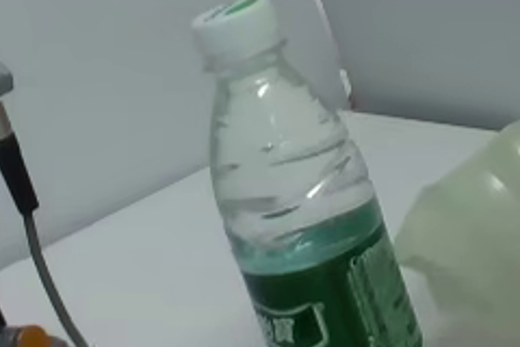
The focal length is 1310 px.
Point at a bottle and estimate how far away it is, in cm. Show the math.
Pixel: (291, 185)
Opposite edges: (233, 251), (374, 203)
Size in the image = √((374 - 233)² + (251 - 203)²) = 149 px
Actual size ≈ 5.7 cm
Depth = focal length · actual size / size in the image = 1310 · 5.7 / 149 = 50.1 cm
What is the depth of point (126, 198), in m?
0.939
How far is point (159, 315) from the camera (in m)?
0.714
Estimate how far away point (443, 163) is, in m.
0.794
